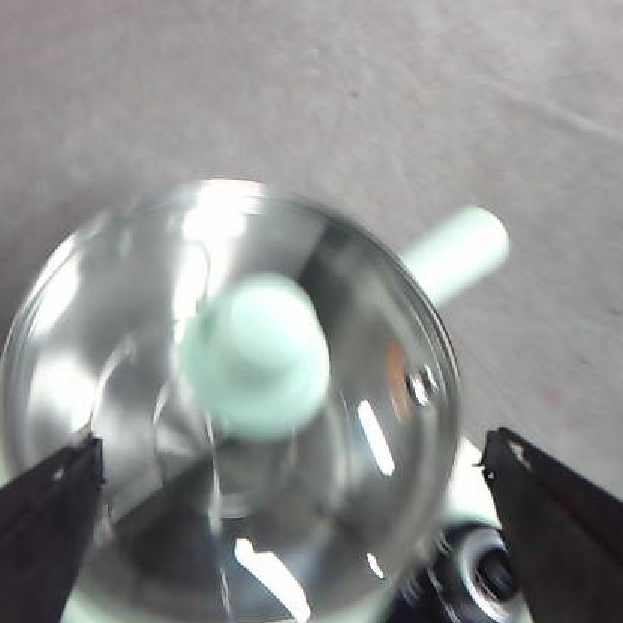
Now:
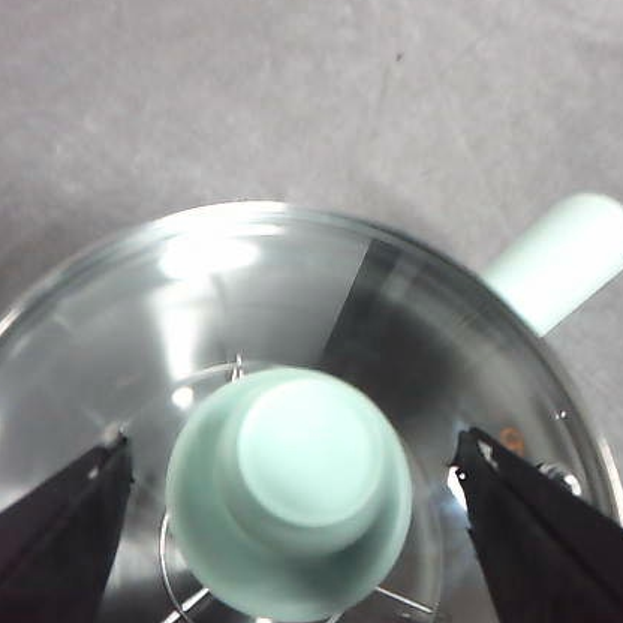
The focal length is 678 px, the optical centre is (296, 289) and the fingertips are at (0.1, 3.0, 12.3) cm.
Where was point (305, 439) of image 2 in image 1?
[268, 319]
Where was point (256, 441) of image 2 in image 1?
[240, 317]
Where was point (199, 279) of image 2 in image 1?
[195, 240]
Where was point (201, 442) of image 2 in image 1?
[201, 329]
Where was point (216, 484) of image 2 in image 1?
[211, 346]
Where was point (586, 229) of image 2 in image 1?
[471, 231]
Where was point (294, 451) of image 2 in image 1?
[261, 325]
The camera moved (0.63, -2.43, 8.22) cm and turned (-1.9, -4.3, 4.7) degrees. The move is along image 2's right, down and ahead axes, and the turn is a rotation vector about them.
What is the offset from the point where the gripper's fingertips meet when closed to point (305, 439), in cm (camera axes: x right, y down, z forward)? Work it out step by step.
Same point in image 1: (268, 319)
Lens distortion: small
Without the rotation = (268, 319) rotated by (1.9, 4.3, -4.7) degrees = (320, 297)
Disparity in y = 297 - 439 = -142 px
Pixels from centre = 297 - 289 = 8 px
Depth = (focal length * move down - pixels from centre * move ahead) / disparity = (678 * (-2.43) - 8 * 8.22) / (-142) = (-1647.54 - 65.76) / (-142) = -1713.3 / (-142) = 12.1 cm
Right of the camera = (x - centre x) * depth / focal length = (305 - 296) * 12.1 / 678 = 0.2 cm
Down from the camera = (y - centre y) * depth / focal length = (439 - 289) * 12.1 / 678 = 2.7 cm
From the fingertips = (right, down, depth) - fingertips = (0.2, 2.7, 12.1) - (0.1, 3.0, 12.3) = (0.1, -0.3, -0.2) cm
Between the fingers? yes
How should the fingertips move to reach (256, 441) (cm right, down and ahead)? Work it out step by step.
Same point in image 1: (240, 317)
Lens distortion: small
Without the rotation = (240, 317) rotated by (1.9, 4.3, -4.7) degrees = (293, 297)
Disparity in y = 297 - 441 = -144 px
Pixels from centre = 297 - 289 = 8 px
Depth = (focal length * move down - pixels from centre * move ahead) / disparity = (678 * (-2.43) - 8 * 8.22) / (-144) = (-1647.54 - 65.76) / (-144) = -1713.3 / (-144) = 11.9 cm
Right of the camera = (x - centre x) * depth / focal length = (256 - 296) * 11.9 / 678 = -0.7 cm
Down from the camera = (y - centre y) * depth / focal length = (441 - 289) * 11.9 / 678 = 2.7 cm
From the fingertips = (right, down, depth) - fingertips = (-0.7, 2.7, 11.9) - (0.1, 3.0, 12.3) = (-0.8, -0.3, -0.4) cm
Between the fingers? yes
